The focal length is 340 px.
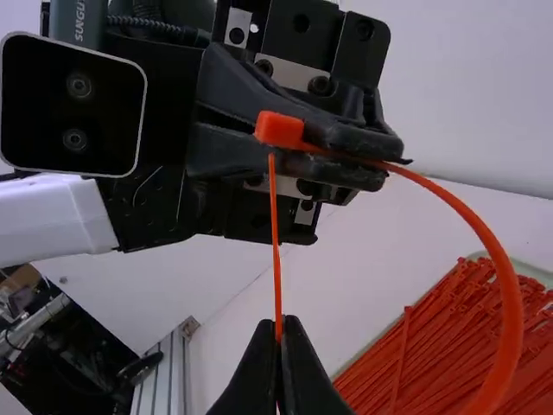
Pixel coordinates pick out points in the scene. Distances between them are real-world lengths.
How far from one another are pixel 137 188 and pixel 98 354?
1.925m

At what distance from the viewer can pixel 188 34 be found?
17.4cm

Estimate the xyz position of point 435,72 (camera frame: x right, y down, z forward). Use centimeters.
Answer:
(26.3, -23.1, 55.8)

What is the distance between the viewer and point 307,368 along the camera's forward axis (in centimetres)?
6.5

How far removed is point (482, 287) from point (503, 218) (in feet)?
0.496

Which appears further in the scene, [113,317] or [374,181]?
[113,317]

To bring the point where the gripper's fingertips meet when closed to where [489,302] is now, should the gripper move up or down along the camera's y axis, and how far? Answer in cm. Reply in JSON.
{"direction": "down", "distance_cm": 7.8}

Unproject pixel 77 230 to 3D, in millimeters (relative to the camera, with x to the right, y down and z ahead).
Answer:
(-130, 12, 217)

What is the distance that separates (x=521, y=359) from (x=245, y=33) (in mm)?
409

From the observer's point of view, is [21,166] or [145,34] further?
[145,34]

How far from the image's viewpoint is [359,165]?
0.223 feet

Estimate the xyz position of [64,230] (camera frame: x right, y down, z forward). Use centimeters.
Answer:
(-13.8, 1.2, 21.8)

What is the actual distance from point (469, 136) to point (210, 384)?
65.3 cm

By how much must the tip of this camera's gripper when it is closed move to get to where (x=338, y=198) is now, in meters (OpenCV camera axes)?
(0.023, -0.040, 0.036)

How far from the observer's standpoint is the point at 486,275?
0.452 metres

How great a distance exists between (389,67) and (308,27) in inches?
23.58

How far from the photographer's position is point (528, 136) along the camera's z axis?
1.597 ft

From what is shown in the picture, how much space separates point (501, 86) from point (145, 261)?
0.746m

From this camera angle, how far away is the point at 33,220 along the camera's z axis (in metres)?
0.215

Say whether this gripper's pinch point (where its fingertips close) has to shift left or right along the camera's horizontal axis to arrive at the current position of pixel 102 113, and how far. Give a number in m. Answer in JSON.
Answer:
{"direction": "left", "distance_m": 0.062}

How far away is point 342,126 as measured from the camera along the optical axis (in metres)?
0.064

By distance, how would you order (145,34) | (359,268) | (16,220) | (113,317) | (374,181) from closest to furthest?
(374,181) < (145,34) < (16,220) < (359,268) < (113,317)

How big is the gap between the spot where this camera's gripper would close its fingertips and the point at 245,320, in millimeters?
674

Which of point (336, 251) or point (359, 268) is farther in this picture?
point (336, 251)

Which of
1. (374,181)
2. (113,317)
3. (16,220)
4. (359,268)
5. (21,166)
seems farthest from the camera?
(113,317)

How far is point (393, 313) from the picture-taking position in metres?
0.505

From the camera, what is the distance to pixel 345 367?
1.562 feet
